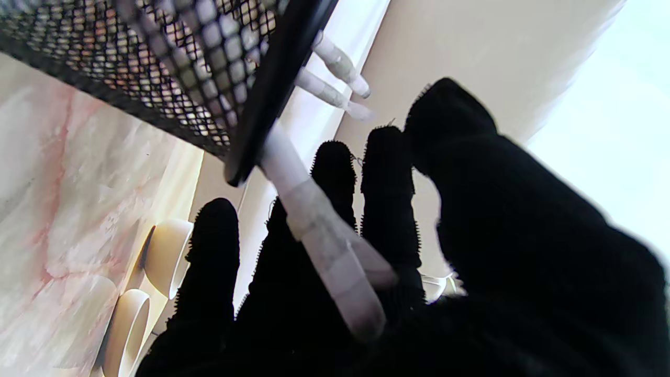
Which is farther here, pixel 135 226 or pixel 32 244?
pixel 135 226

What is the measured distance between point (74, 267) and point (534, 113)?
0.479 meters

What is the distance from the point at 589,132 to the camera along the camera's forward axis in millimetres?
355

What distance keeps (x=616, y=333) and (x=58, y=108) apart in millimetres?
216

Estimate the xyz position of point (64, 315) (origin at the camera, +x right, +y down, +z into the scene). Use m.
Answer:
(-0.252, 0.124, 0.271)

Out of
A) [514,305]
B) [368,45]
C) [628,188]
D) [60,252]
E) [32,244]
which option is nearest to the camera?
[514,305]

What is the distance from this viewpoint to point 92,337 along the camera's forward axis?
39.6 centimetres

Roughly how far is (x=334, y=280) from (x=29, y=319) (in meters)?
0.281

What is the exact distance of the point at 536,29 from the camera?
0.294 m

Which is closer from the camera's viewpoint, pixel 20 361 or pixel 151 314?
pixel 20 361

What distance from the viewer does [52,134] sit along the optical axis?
14.8 cm

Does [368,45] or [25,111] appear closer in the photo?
[25,111]

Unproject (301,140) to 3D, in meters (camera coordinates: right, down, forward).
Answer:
(-0.024, -0.047, 0.285)

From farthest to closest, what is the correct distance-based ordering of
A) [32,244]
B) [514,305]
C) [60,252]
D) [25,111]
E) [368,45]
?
[368,45] > [60,252] > [32,244] > [25,111] > [514,305]

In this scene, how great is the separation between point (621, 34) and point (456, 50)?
0.685ft

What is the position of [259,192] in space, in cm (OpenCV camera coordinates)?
(-7.3, 0.5, 31.6)

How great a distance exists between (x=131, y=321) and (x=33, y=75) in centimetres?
40.2

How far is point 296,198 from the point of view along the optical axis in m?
0.068

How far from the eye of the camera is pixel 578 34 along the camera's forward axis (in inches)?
11.48

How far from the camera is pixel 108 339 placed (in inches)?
17.32

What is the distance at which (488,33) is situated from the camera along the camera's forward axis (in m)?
0.297

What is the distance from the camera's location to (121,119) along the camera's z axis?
0.679 feet

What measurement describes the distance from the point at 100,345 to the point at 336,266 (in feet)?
1.909
